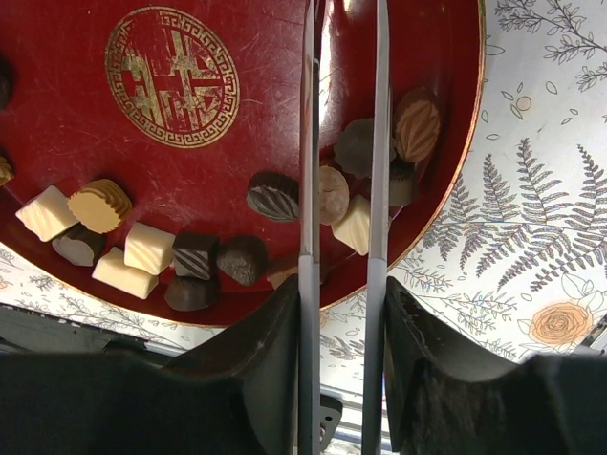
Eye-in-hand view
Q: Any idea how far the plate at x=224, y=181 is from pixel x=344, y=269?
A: About 89 millimetres.
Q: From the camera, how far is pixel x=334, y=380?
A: About 332 millimetres.
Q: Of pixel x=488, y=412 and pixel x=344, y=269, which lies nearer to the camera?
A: Pixel x=488, y=412.
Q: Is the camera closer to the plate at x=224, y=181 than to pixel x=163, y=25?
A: No.
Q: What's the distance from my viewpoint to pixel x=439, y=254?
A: About 253 millimetres.
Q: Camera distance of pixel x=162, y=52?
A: About 213 millimetres.
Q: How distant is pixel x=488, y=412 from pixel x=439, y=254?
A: About 221 millimetres.
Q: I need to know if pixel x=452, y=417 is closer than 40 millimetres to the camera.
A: No.
